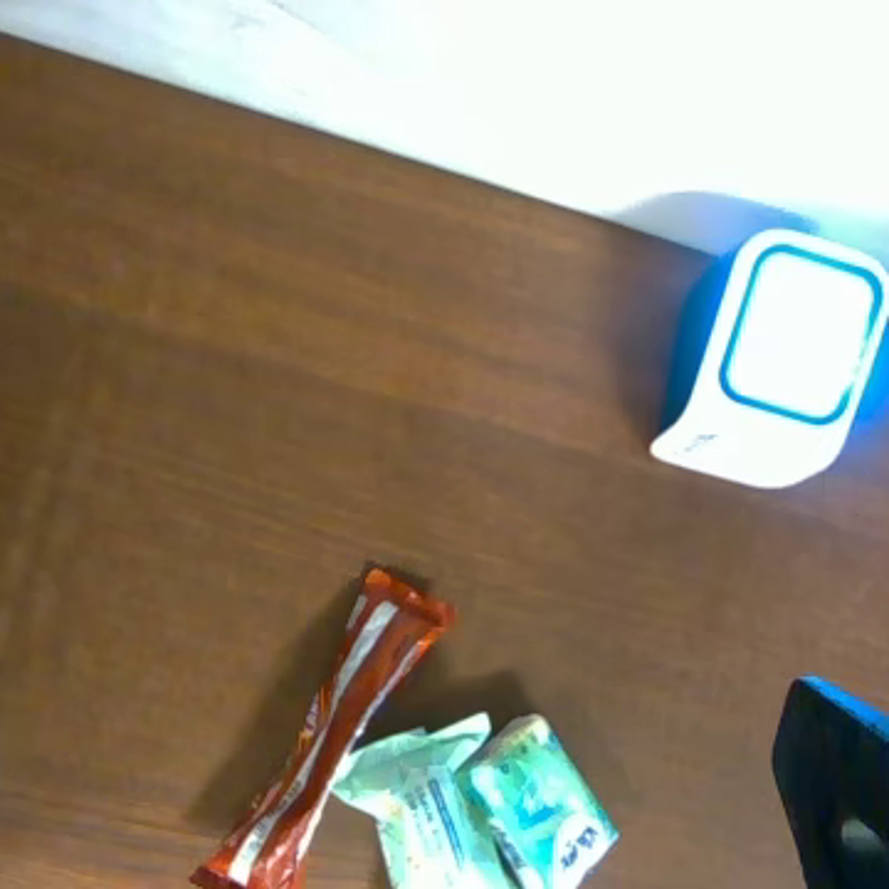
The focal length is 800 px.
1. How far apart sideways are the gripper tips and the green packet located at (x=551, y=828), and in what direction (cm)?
8.1 cm to the right, more or less.
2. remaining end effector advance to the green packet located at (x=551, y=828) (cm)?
20.0 cm ahead.
